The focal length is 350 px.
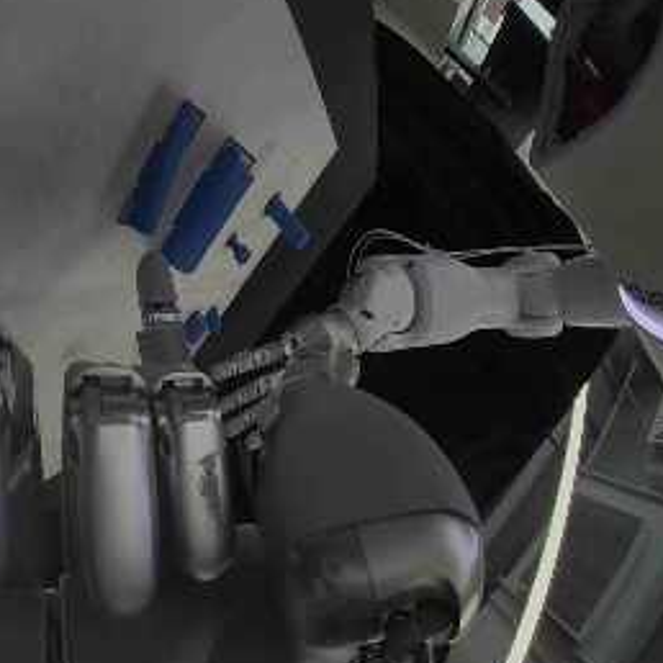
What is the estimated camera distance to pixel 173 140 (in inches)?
4.88

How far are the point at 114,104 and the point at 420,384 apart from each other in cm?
145.2

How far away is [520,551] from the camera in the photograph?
2388mm

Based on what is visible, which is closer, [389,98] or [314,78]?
[314,78]

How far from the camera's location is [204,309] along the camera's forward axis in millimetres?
329

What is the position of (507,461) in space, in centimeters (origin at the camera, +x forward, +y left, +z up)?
(152.4, -84.6, -47.1)

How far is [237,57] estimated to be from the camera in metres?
0.147

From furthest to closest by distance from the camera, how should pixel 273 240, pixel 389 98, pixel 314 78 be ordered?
1. pixel 389 98
2. pixel 273 240
3. pixel 314 78

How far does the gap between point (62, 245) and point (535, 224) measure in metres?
1.663

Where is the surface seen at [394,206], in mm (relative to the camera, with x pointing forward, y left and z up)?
(1414, -271, 407)

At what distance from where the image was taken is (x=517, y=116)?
1.441 metres

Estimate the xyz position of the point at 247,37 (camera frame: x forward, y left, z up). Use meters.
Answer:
(0.144, 0.035, 0.117)

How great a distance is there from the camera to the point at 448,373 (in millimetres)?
1467

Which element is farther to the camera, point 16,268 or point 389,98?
point 389,98

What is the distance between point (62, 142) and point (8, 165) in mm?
22

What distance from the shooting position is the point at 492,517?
2.542 metres

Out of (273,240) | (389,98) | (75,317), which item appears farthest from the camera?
(389,98)

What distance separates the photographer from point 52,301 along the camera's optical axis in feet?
0.438

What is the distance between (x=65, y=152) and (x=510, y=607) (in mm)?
3153

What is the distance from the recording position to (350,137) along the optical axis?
406 millimetres

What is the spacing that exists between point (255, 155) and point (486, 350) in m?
1.468

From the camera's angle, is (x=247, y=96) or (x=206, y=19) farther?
(x=247, y=96)

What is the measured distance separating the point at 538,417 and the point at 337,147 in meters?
1.553
